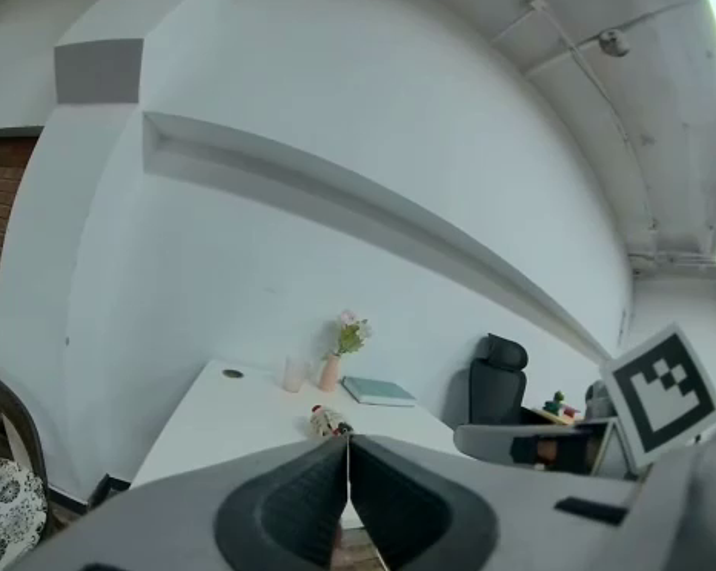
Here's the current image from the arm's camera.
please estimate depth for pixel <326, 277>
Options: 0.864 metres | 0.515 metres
0.864 metres
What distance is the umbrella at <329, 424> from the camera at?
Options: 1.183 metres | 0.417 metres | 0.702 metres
0.417 metres
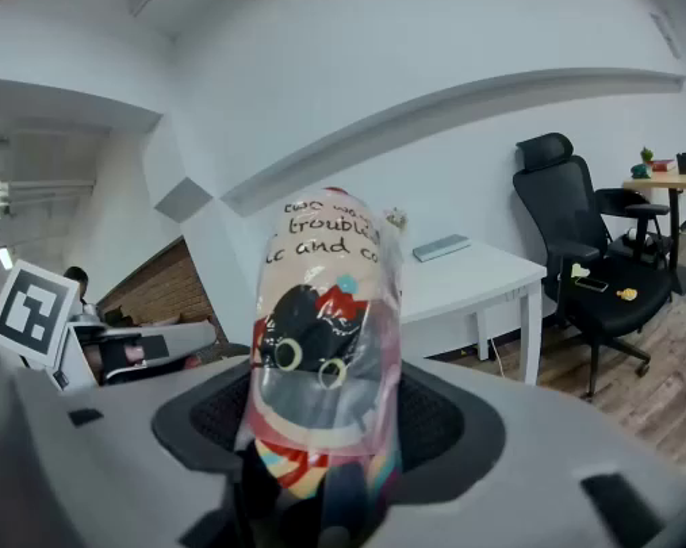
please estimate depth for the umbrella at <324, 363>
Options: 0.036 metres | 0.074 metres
0.074 metres
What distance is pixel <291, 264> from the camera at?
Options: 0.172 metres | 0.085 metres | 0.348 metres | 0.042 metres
0.085 metres
